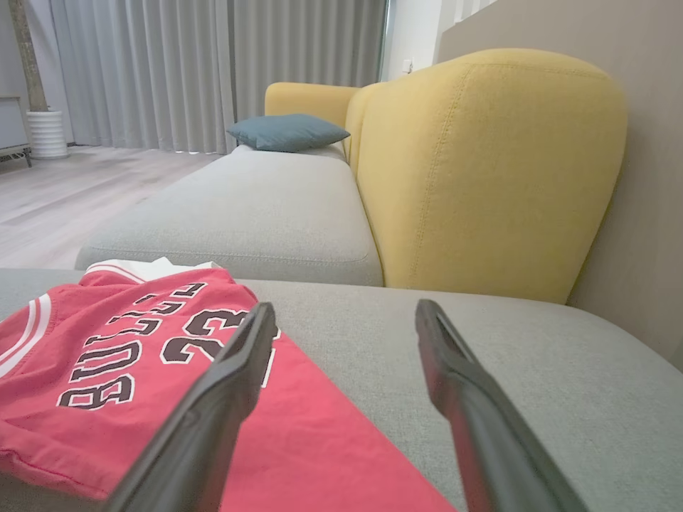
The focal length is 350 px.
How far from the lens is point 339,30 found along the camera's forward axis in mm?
3308

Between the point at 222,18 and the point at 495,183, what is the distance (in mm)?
3609

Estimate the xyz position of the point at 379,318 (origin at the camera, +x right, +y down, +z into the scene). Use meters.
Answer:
(0.042, 0.068, 0.381)

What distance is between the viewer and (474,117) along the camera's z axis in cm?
49.2

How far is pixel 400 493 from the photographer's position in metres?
0.184

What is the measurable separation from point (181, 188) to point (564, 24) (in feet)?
3.019

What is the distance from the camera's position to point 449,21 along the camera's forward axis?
158.0 cm

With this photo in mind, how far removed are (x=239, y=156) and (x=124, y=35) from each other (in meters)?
2.937

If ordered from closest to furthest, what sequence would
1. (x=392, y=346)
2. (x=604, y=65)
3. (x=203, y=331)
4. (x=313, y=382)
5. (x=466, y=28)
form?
(x=313, y=382), (x=203, y=331), (x=392, y=346), (x=604, y=65), (x=466, y=28)

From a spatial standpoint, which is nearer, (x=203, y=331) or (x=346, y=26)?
(x=203, y=331)

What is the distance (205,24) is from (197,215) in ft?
11.010

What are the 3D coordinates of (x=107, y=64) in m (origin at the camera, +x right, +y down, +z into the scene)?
(-2.183, -1.791, 3.334)

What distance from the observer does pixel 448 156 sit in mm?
513

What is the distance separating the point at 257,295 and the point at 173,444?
0.353 m

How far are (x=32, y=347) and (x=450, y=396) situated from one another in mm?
336

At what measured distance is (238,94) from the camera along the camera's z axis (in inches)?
137.15

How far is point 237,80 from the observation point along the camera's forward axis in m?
3.437

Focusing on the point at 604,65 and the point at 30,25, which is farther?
the point at 30,25

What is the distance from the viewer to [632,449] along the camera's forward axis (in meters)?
0.244

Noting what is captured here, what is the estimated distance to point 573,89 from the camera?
48.1 centimetres

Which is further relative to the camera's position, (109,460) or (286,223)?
(286,223)

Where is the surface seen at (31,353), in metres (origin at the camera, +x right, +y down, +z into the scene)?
(-0.245, 0.076, 0.264)

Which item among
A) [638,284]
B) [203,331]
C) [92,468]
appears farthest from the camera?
[638,284]
